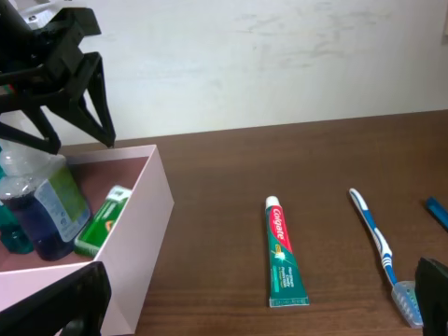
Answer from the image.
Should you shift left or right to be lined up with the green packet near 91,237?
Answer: Left.
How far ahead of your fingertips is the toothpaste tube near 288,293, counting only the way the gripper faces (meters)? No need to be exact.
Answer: 0.13 meters.
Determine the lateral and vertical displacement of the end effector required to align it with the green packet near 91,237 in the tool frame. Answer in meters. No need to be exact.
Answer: 0.17 meters left, then 0.13 meters down.
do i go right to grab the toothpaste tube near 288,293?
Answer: Yep.
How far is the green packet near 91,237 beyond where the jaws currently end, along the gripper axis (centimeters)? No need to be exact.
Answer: 18 centimeters.
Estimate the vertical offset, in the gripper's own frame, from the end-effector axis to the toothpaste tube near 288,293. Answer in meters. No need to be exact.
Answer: 0.15 meters down.
